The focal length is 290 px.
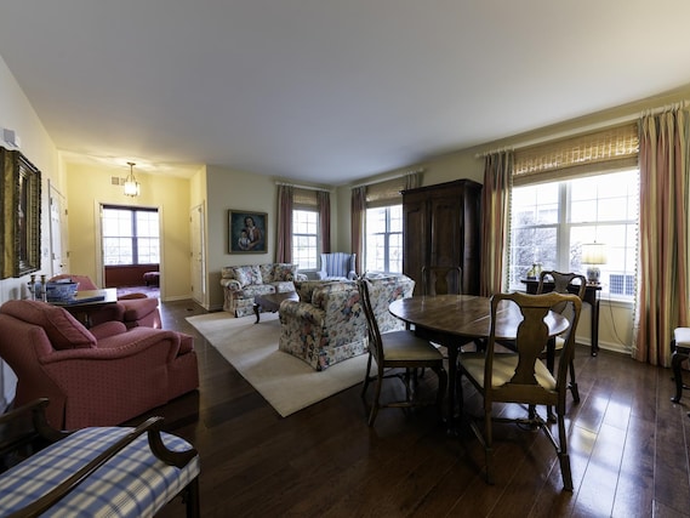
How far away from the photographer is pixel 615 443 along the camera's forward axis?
1.70 metres

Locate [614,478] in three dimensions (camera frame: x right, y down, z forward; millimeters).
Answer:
(1418, 1153, 1449)

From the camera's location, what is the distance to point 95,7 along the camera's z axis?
1.84 metres

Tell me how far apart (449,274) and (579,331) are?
167 centimetres

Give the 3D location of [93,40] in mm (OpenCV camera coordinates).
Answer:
(-1769, -1548, 2142)

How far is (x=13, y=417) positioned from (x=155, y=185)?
6243mm

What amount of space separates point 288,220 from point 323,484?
520 centimetres

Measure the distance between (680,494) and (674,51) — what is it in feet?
9.60

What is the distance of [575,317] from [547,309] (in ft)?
0.50

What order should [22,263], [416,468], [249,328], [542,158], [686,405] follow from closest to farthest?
[416,468]
[686,405]
[22,263]
[542,158]
[249,328]

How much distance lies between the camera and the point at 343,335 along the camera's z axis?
9.76 ft

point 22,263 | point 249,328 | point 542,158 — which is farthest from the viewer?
point 249,328

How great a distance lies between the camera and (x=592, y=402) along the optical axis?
2.15 m

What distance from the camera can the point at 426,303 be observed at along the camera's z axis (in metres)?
2.40

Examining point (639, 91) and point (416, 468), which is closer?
point (416, 468)

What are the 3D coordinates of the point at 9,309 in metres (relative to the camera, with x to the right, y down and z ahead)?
(-2.05, 0.31, 1.88)

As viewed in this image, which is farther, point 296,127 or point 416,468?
point 296,127

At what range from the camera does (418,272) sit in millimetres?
4519

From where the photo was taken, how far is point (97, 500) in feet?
3.02

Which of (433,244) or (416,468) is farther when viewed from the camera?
(433,244)

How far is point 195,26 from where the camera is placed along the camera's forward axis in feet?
6.47

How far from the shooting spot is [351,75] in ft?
8.14

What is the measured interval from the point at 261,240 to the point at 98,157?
289cm
